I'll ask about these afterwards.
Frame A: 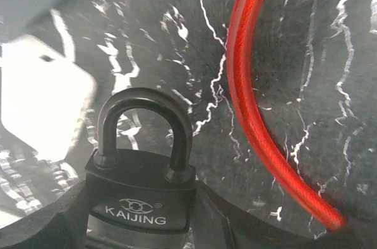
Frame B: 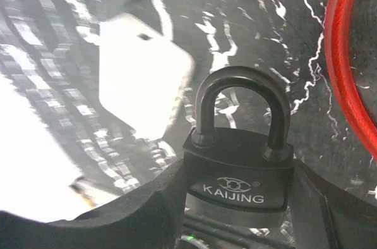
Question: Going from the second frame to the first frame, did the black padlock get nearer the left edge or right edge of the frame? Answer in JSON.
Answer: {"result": "left edge"}

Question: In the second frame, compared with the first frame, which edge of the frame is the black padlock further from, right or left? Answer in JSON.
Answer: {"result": "left"}

